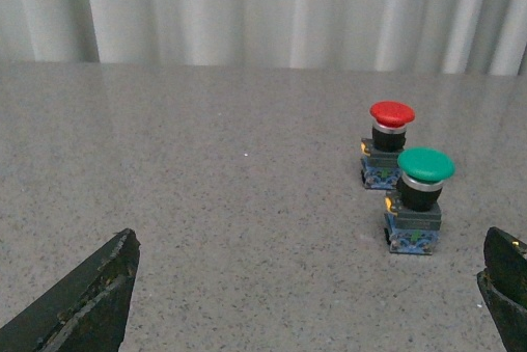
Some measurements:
<question>is a 8 centimetres opening between the fingers too small for the red button at pixel 390,113?
(A) Yes (B) No</question>
<answer>(B)</answer>
<question>Assuming the camera doesn't move, which way should the green-capped button at pixel 423,163 be pushed sideways so it sits in the horizontal centre of the image?
(A) left (B) right</question>
<answer>(A)</answer>
<question>Is the green-capped button at pixel 423,163 broader than 7.9 centimetres?
(A) No (B) Yes</question>
<answer>(A)</answer>
